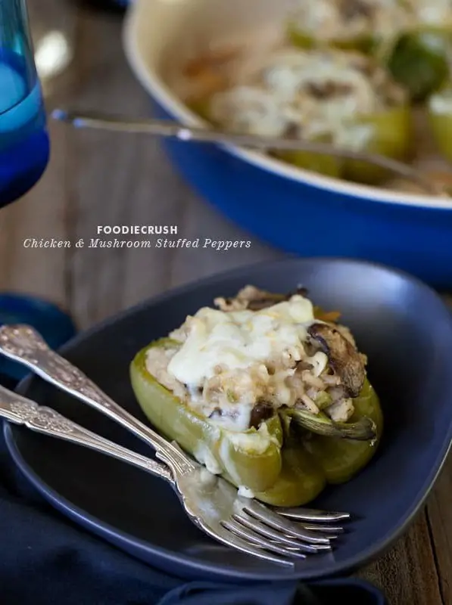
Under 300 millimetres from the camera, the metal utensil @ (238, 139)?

No

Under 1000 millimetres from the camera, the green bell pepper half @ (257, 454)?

Yes

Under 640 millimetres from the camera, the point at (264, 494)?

Yes

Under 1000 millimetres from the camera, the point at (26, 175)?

Yes

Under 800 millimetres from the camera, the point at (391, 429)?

Yes

